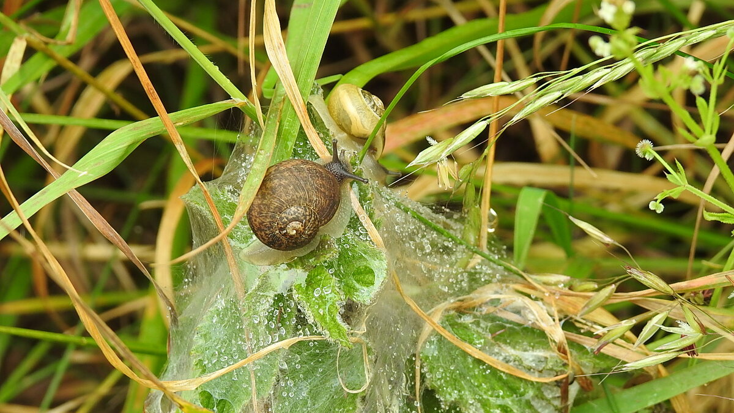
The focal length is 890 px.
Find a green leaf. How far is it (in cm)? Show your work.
Pixel: (489, 381)
Edge pixels: (422, 361), (611, 361)
Apparent size = 611 − 422 = 189 px
Physical size ≈ 5.0 cm
Depth = focal length × physical size ÷ apparent size = 890 × 5.0 ÷ 189 = 23.5 cm
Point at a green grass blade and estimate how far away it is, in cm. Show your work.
Pixel: (526, 221)
Edge pixels: (518, 267), (533, 187)
Apparent size = √((533 − 518)² + (267 − 187)²) = 81 px
Physical size ≈ 2.4 cm
Depth = focal length × physical size ÷ apparent size = 890 × 2.4 ÷ 81 = 26.4 cm
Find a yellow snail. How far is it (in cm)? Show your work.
Pixel: (357, 114)
Edge pixels: (337, 86), (382, 148)
Apparent size = √((382 − 337)² + (148 − 86)²) = 77 px
Physical size ≈ 2.1 cm
Depth = focal length × physical size ÷ apparent size = 890 × 2.1 ÷ 77 = 24.3 cm
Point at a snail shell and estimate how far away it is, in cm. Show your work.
Pixel: (297, 201)
Edge pixels: (257, 237), (341, 161)
Apparent size = √((341 − 257)² + (237 − 161)²) = 113 px
Physical size ≈ 2.8 cm
Depth = focal length × physical size ÷ apparent size = 890 × 2.8 ÷ 113 = 22.1 cm
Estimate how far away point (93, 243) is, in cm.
36.3
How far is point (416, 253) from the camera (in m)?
0.243
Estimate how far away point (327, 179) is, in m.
0.226
